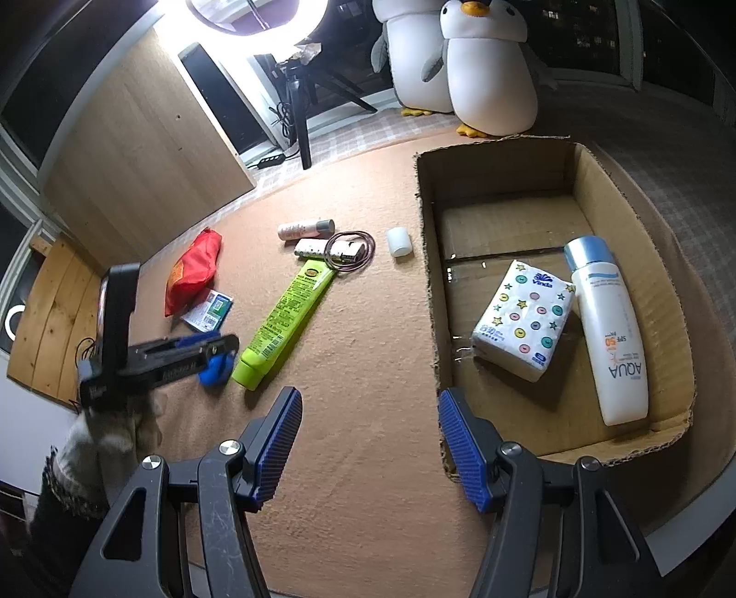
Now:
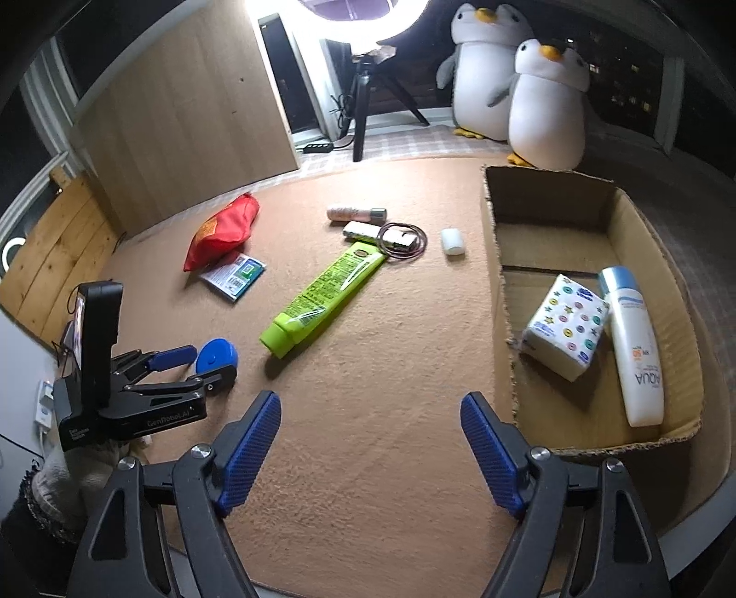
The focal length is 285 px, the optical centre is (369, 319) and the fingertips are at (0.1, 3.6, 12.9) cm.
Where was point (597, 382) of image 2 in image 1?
[567, 377]
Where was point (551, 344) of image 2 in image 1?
[500, 349]
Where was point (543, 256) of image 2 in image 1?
[497, 239]
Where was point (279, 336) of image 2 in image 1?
[247, 372]
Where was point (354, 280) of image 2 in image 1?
[307, 303]
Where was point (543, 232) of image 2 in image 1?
[496, 210]
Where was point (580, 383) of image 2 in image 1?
[546, 381]
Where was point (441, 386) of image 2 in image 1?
[397, 399]
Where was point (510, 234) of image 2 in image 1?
[459, 221]
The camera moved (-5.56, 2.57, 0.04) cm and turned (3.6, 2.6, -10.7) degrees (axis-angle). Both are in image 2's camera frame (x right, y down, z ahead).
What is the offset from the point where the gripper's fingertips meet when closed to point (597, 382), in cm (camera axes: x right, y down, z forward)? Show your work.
Same point in image 1: (567, 377)
Lens distortion: too large to triangulate
Estimated depth ≈ 16.3 cm
Right of the camera ≈ 17.6 cm
Down from the camera ≈ 4.9 cm
Offset = (right, down, depth) - fingertips = (17.6, 4.9, 16.3) - (0.1, 3.6, 12.9) = (17.5, 1.3, 3.4) cm
Would the fingertips close on that exact spot? no
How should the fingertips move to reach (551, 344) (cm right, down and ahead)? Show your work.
Same point in image 1: (500, 349)
Lens distortion: too large to triangulate
Estimated depth ≈ 16.4 cm
Right of the camera ≈ 12.4 cm
Down from the camera ≈ 1.7 cm
Offset = (right, down, depth) - fingertips = (12.4, 1.7, 16.4) - (0.1, 3.6, 12.9) = (12.3, -1.9, 3.5) cm
Would the fingertips close on that exact spot? no
